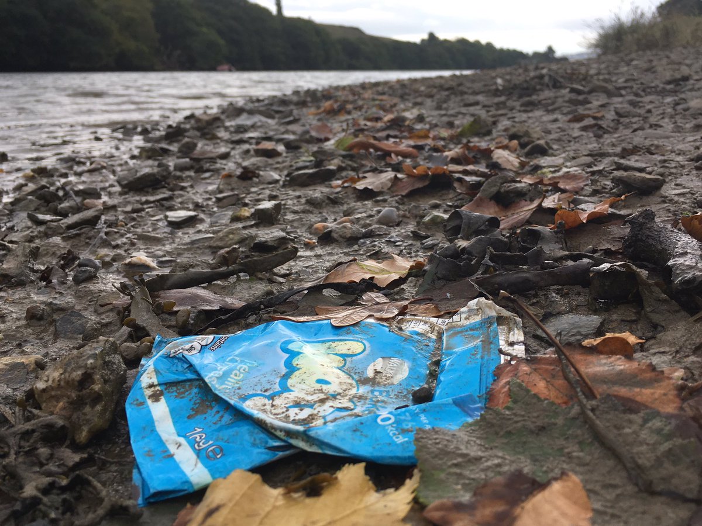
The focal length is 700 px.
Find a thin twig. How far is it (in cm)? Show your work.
Pixel: (551, 341)
Edge pixels: (502, 290), (598, 397)
Size in the image = sqrt((598 - 502)^2 + (397 - 290)^2) = 144 px
Real size: about 6.0 cm
Depth = focal length * real size / size in the image = 700 * 6.0 / 144 = 29.2 cm
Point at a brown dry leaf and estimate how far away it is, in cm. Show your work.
Pixel: (596, 374)
Edge pixels: (495, 375), (677, 383)
Size in the image = sqrt((677 - 495)^2 + (383 - 375)^2) = 182 px
Real size: about 7.0 cm
Depth = focal length * real size / size in the image = 700 * 7.0 / 182 = 26.9 cm
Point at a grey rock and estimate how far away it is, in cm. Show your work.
Pixel: (83, 387)
Edge pixels: (66, 419), (112, 339)
Size in the image = sqrt((112 - 66)^2 + (419 - 339)^2) = 92 px
Real size: about 3.9 cm
Depth = focal length * real size / size in the image = 700 * 3.9 / 92 = 29.7 cm
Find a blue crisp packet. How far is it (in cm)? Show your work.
Pixel: (309, 391)
Edge pixels: (130, 431), (520, 349)
Size in the image = sqrt((520 - 130)^2 + (431 - 349)^2) = 399 px
Real size: about 16.8 cm
Depth = focal length * real size / size in the image = 700 * 16.8 / 399 = 29.5 cm
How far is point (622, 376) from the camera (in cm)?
27.0
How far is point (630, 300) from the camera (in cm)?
35.4
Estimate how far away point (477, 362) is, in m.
0.30
